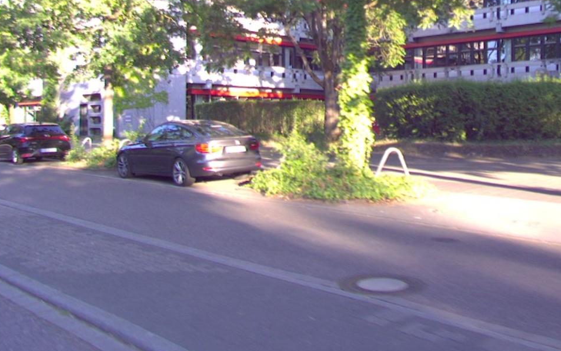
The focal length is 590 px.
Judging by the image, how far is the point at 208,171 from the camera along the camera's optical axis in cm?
1366

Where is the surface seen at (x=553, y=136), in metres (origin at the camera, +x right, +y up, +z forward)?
(9.22, 1.22, 18.73)

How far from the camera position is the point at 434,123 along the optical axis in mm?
19922

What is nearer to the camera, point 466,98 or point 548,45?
point 466,98

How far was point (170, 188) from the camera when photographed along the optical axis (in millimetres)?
14282

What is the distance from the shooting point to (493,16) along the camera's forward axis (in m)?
41.2

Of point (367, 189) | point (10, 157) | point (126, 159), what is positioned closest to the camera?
point (367, 189)

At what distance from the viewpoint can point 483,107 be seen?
18687mm

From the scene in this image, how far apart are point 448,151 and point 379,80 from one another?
32.0 m

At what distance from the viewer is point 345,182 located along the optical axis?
436 inches

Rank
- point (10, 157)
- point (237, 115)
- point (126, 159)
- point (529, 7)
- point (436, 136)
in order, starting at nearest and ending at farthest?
point (126, 159) → point (436, 136) → point (10, 157) → point (237, 115) → point (529, 7)

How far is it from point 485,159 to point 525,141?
193cm

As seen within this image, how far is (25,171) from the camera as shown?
797 inches

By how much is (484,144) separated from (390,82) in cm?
3257

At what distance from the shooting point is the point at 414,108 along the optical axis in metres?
20.4

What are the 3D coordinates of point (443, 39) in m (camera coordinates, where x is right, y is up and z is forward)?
(13.18, 10.66, 45.68)

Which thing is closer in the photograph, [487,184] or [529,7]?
[487,184]

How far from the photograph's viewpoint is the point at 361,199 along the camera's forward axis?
10.5 metres

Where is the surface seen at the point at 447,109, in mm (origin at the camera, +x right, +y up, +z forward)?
(5708, 2145, 19411)

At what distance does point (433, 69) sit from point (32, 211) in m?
44.8

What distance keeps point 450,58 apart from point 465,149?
95.2ft

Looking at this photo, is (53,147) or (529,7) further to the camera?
(529,7)

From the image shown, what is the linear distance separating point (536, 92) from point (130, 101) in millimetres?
28099
